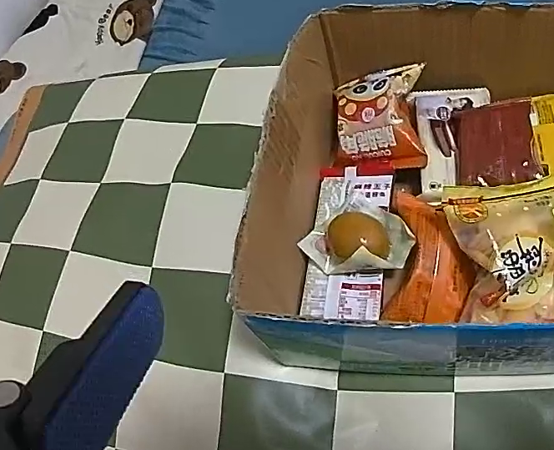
Q: At which pixel can you see a flat dark red packet, and how far away, in cm?
A: x=494, y=141, 33.2 cm
Q: Estimate depth: the glossy green-and-cream checked cloth at x=133, y=186.
A: About 43.6 cm
Q: How far apart, point to point, are pixel x=216, y=241 and pixel x=537, y=219?
A: About 23.2 cm
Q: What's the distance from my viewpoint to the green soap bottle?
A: I can't spot any green soap bottle.
Q: Give a pixel on the open brown corrugated cardboard box, and its distance along the optical axis in cm.
A: x=521, y=186, 30.1 cm
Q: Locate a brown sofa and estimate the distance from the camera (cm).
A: I don't see a brown sofa.
